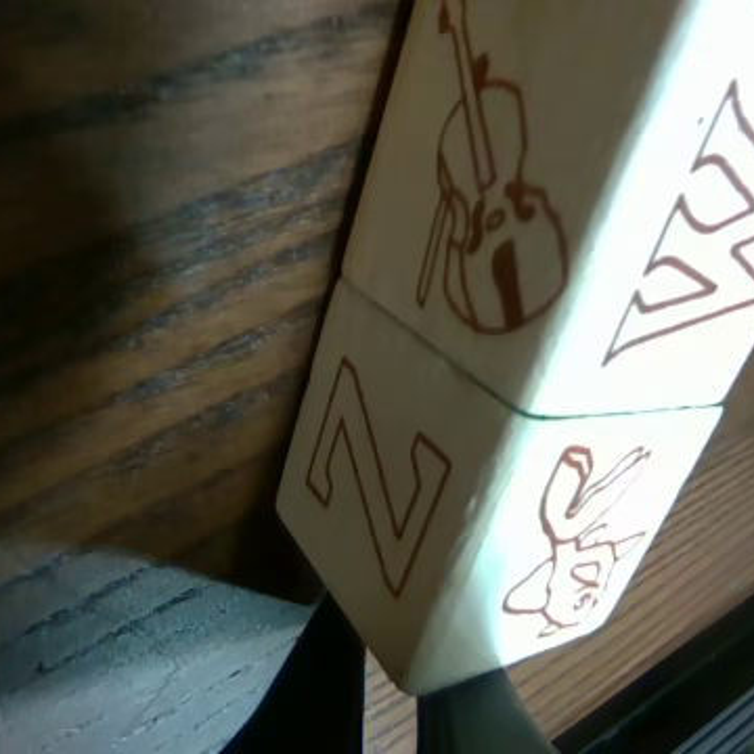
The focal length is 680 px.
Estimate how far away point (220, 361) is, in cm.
6.8
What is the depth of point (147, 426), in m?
0.067
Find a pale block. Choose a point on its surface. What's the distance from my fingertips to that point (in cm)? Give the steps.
Where the fingertips would meet: at (372, 619), depth: about 9.5 cm
Pale block: at (472, 514), depth: about 5.6 cm
Ahead = object depth - fingertip depth = 5.6 - 9.5 = -3.9 cm
Right of the fingertips: about 0.9 cm
Down from the fingertips: about -2.3 cm
Straight-line distance = sqrt(ahead^2 + right^2 + down^2) = sqrt((-3.9)^2 + 0.9^2 + (-2.3)^2) = 4.6 cm
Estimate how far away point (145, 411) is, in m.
0.067
